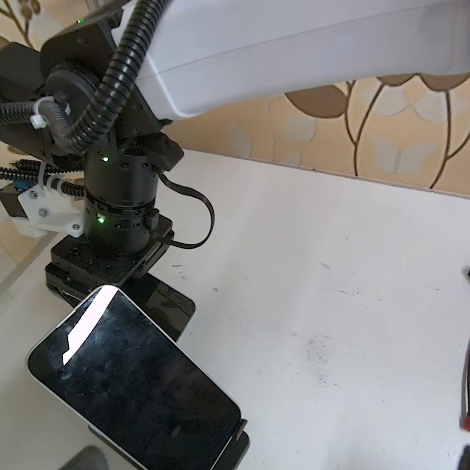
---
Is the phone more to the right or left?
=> Left
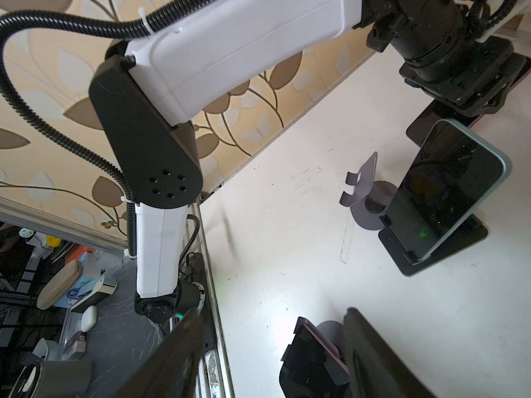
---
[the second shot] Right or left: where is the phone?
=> Right
